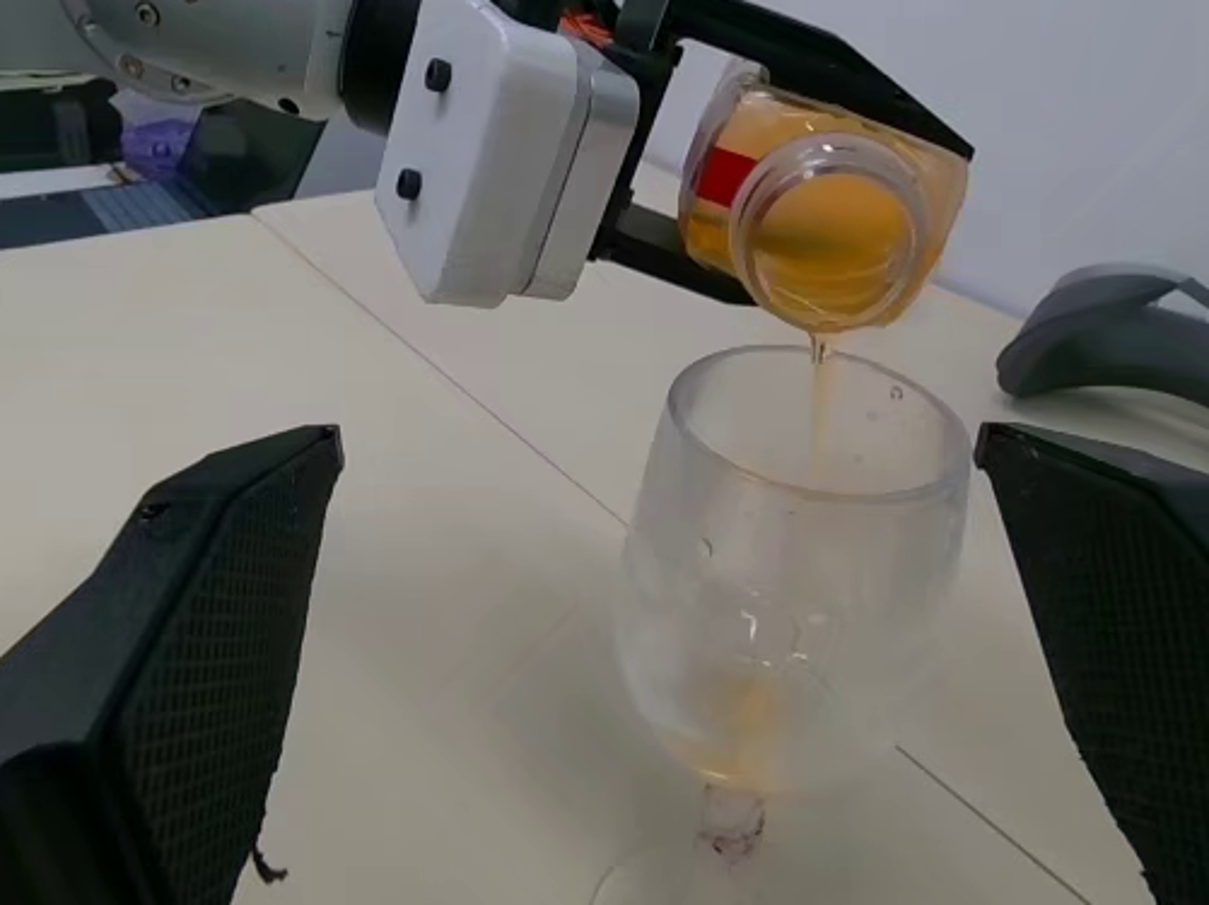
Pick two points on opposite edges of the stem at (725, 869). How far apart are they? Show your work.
Actual span ≈ 1.7 cm
Edge pixels: (693, 863), (750, 874)
Span in the image = √((750 − 693)² + (874 − 863)²) = 58 px
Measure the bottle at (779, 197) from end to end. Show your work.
Actual span ≈ 5.4 cm
Edge pixels: (688, 157), (933, 265)
Span in the image = √((933 − 688)² + (265 − 157)²) = 268 px
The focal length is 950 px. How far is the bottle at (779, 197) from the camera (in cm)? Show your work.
Distance = focal length × actual span ÷ span in the image = 950 × 5.4 ÷ 268 = 19.1 cm
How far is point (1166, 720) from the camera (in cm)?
7.2
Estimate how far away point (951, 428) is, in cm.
19.9
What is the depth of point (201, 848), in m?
0.067
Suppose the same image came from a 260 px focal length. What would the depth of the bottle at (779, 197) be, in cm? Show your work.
Distance = focal length × actual span ÷ span in the image = 260 × 5.4 ÷ 268 = 5.2 cm
